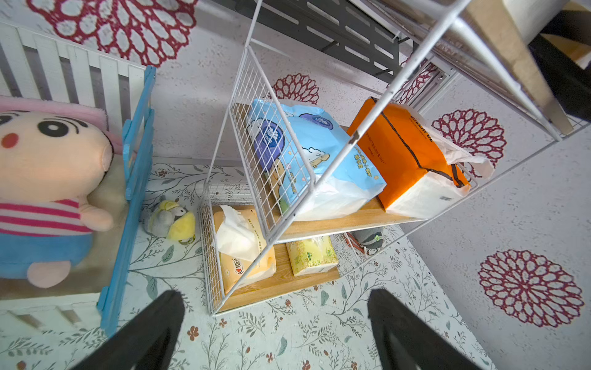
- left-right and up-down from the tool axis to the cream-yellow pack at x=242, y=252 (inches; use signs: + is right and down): -2.5, 6.5
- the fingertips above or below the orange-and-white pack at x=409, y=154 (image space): below
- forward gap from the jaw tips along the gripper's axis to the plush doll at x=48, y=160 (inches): 5.2
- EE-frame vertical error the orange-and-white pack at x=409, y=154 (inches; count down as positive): -0.2
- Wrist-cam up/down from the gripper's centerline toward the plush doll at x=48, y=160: up
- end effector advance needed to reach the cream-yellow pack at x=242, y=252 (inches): 7.8
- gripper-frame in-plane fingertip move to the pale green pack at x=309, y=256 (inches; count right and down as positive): 2.3, 8.7
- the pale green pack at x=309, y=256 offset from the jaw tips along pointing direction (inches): 9.7
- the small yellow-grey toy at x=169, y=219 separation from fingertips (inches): 12.2
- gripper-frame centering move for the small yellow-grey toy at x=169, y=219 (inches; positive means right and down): -7.2, 4.6
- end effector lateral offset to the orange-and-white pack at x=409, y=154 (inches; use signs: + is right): 6.0
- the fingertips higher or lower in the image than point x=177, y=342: higher
